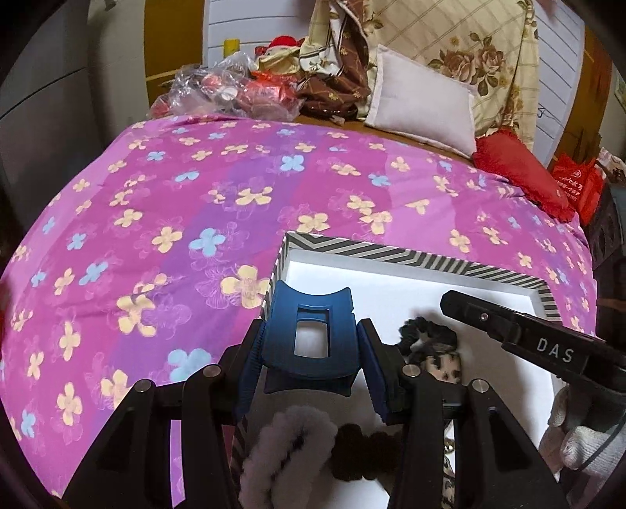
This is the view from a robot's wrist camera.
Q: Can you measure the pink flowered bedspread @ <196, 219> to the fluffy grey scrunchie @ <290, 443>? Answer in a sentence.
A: They're about 24.3 cm apart.
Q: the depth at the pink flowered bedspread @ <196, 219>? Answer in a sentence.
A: I'd estimate 25.1 cm.
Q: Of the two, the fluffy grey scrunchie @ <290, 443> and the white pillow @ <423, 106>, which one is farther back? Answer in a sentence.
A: The white pillow lies farther out.
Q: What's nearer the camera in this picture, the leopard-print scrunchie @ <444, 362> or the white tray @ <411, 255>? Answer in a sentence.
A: That's the leopard-print scrunchie.
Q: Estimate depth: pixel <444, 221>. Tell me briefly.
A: 28.8 cm, roughly.
